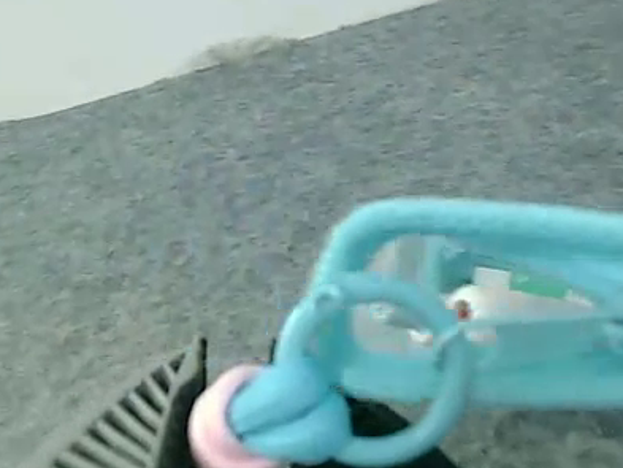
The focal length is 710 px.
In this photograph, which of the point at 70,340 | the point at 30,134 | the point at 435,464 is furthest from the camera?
the point at 30,134

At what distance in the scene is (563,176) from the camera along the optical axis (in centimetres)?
30.3

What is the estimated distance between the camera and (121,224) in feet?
1.068

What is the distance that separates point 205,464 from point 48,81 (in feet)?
1.118

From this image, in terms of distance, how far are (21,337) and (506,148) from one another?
0.223 metres

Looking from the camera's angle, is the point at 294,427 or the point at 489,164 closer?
the point at 294,427

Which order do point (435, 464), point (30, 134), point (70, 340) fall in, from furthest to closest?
point (30, 134) → point (70, 340) → point (435, 464)

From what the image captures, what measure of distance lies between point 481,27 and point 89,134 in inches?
8.49

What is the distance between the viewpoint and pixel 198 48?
0.415 meters

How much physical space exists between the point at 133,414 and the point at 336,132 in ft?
0.830

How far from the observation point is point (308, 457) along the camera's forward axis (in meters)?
0.096

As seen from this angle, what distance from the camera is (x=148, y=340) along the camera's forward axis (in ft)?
0.920

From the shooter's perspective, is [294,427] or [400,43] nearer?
[294,427]

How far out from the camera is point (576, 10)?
1.242 ft

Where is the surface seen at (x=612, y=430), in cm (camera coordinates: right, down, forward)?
(9.4, 6.2, 22.7)

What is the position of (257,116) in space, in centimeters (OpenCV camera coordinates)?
(-2.8, -6.0, 36.4)

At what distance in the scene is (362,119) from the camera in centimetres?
34.9

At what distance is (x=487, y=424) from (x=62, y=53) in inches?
11.59

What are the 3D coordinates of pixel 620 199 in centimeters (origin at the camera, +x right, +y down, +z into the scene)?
(12.3, -1.4, 28.9)

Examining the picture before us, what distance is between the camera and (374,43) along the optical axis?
39.0 centimetres

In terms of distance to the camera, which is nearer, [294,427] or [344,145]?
[294,427]

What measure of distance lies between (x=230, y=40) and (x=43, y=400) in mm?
235

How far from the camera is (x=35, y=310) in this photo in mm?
301
